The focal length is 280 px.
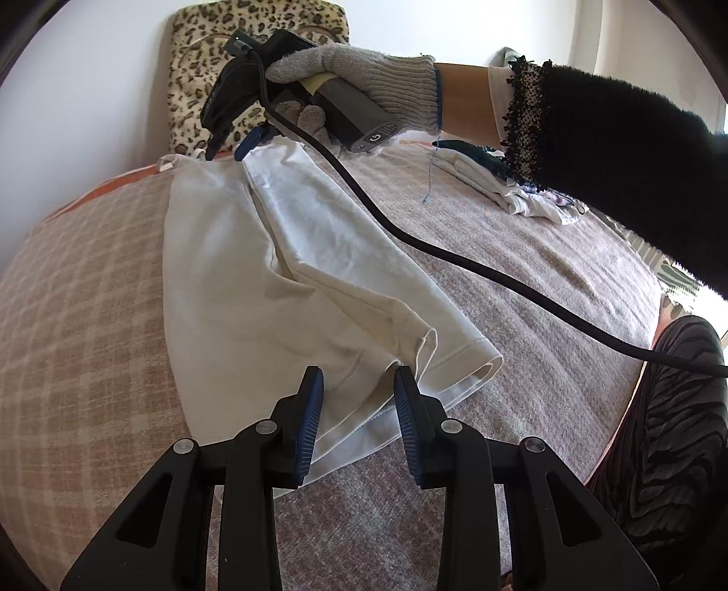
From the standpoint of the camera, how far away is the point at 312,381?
101mm

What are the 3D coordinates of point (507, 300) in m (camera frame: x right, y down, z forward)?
(0.118, -0.001, 0.204)

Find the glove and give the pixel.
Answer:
(364, 73)

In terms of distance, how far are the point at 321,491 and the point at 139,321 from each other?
153 mm

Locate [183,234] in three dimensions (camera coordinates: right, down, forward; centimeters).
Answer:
(-14.8, -5.6, 19.7)

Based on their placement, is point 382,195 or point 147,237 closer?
point 147,237

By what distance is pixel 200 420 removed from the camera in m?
0.11

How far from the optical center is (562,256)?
0.27 m

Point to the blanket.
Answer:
[91,318]

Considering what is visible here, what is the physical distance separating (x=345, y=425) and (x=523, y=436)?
0.337 feet

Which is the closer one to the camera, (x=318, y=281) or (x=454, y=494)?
(x=454, y=494)

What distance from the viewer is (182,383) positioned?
0.12m

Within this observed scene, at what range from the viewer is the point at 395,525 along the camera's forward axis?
0.303 ft

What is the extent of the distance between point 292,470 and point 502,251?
0.27 metres

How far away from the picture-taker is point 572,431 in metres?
0.13

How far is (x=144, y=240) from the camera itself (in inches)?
7.99

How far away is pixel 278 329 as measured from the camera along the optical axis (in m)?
0.14

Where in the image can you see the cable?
(454, 259)

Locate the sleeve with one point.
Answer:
(614,150)

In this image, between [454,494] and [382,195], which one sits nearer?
[454,494]

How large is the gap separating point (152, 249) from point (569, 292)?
0.40 m
